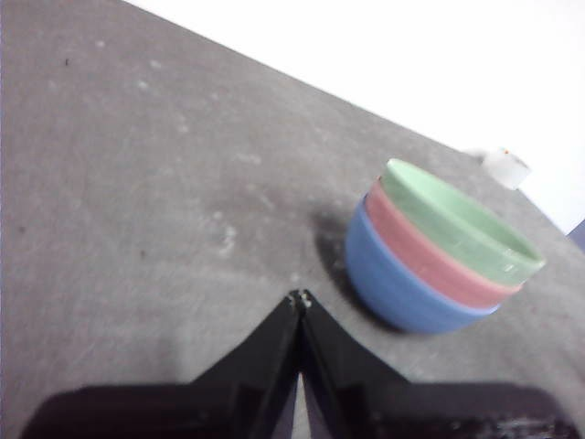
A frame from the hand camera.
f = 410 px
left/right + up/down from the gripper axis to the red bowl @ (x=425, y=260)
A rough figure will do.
Move the gripper 0.09 metres right and 0.06 metres down.
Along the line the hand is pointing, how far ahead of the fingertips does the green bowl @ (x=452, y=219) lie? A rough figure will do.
That'd be 0.17 metres.
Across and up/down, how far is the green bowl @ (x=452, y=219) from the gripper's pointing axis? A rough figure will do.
Shift 0.11 metres right and 0.03 metres down.
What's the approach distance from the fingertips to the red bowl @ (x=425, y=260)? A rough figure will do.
That'd be 0.17 metres.
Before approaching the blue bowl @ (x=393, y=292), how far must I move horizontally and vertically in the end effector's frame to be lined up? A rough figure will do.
Go 0.07 metres right and 0.10 metres down.
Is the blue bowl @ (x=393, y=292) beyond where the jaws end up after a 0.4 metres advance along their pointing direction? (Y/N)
N
